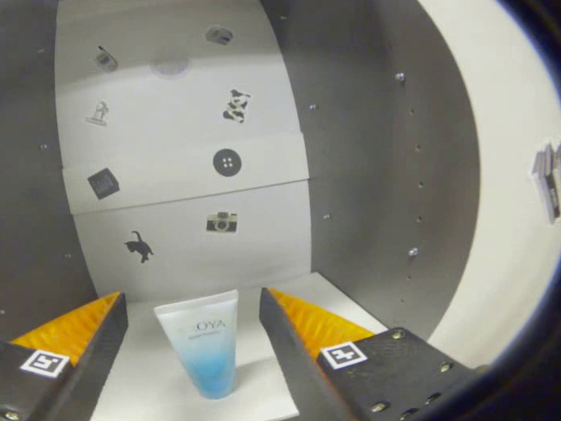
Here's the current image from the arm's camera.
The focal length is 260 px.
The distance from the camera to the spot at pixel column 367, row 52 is 19.7 cm.
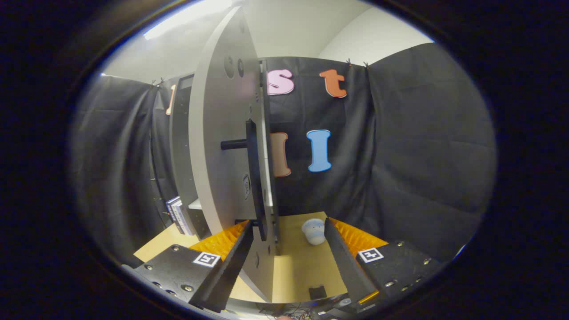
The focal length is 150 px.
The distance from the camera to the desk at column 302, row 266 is 47.6 cm.
